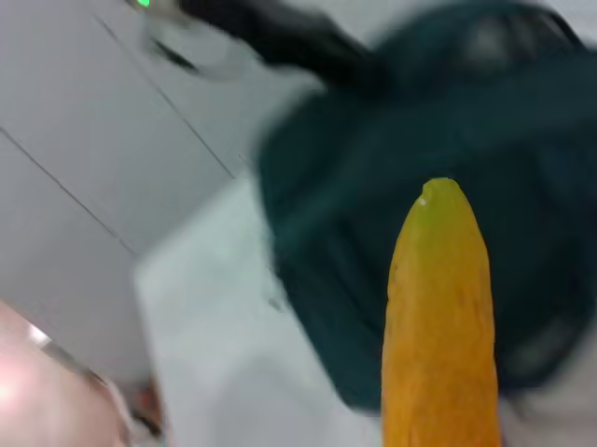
Q: is the spot at pixel column 111, row 341 behind the spot at pixel column 24, row 38 depth-wise
(yes/no)
A: yes
Q: Tell me: the spot at pixel column 97, row 124 or the spot at pixel column 229, row 394, which is nearer the camera?
A: spot at pixel column 229, row 394
Q: So which is further, the spot at pixel column 169, row 332 or the spot at pixel column 174, row 426?
A: spot at pixel column 169, row 332
Q: What's the range from the camera to the spot at pixel column 207, row 88 (feet)?
A: 4.7
Q: I need the actual distance from the spot at pixel column 111, row 341 to the spot at pixel column 207, row 88, not the on-screen one. I need it in feet.
A: 2.8
